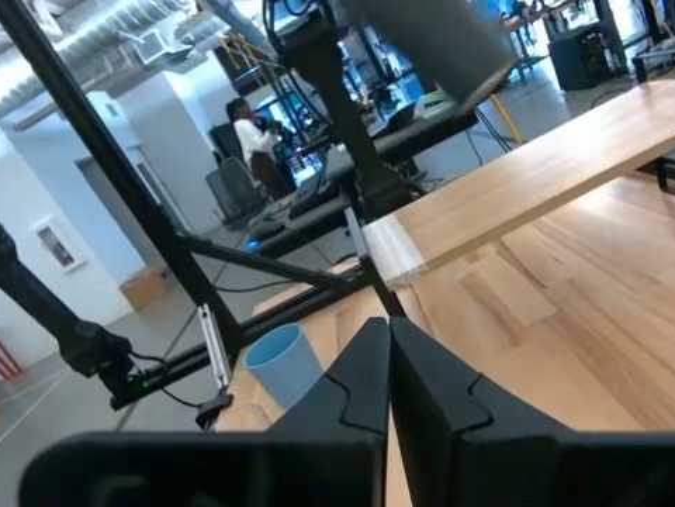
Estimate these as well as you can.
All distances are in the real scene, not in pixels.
Q: Please estimate how far the point at column 42, row 110 lies from the point at column 369, row 402.
A: approx. 5.40 meters
Q: what is distance of the point at column 276, row 110 to the camera
A: approx. 4.44 meters
Q: Quick one: depth of the point at column 369, row 402?
A: approx. 0.07 meters
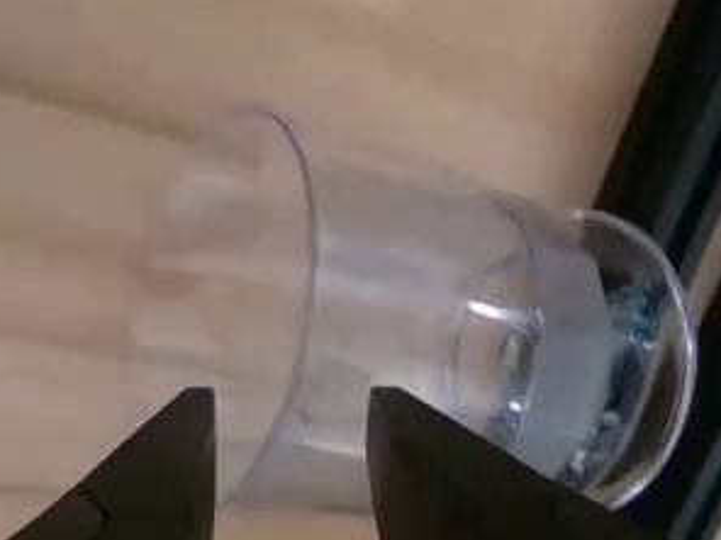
Q: Please estimate how far the point at column 444, row 164 lies from the point at column 191, row 234.
A: approx. 0.06 meters
Q: what is distance of the point at column 244, row 105 to the camera
A: approx. 0.17 meters
Q: Quick one: depth of the point at column 529, row 103?
A: approx. 0.20 meters
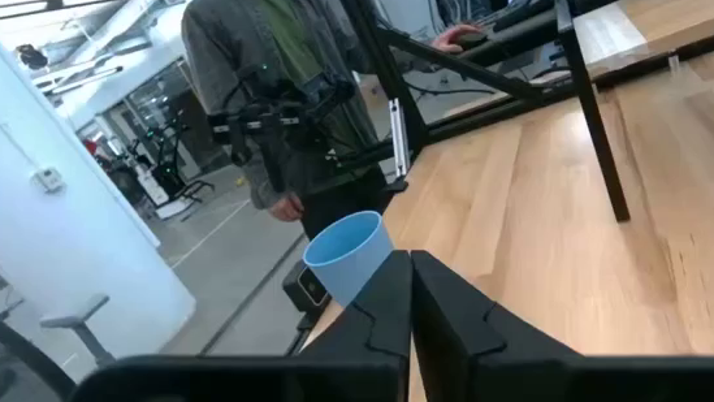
Q: Please estimate how far the point at column 85, row 285 lies from the point at column 427, row 230.
A: approx. 2.21 meters
Q: what is distance of the point at column 440, row 147 to the camera
A: approx. 0.78 meters
Q: Quick one: depth of the point at column 184, row 349?
A: approx. 2.28 meters
